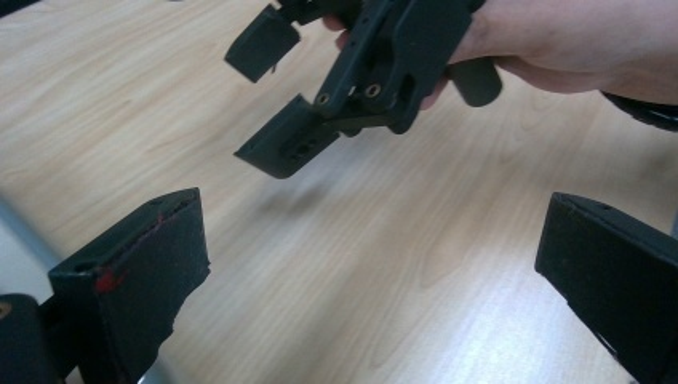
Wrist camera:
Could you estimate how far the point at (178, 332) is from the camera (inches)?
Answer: The camera is separated from the point at (178, 332) by 8.1 in.
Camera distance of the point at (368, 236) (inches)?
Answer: Relative to the camera, the point at (368, 236) sits at a depth of 9.6 in.
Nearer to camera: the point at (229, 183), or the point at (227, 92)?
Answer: Between the point at (229, 183) and the point at (227, 92), the one closer to the camera is the point at (229, 183).
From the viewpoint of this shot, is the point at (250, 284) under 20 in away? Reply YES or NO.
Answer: YES
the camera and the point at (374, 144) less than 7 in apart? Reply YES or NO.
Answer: NO
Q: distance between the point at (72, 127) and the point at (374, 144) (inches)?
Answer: A straight line from the point at (72, 127) to the point at (374, 144) would be 9.7 in long.
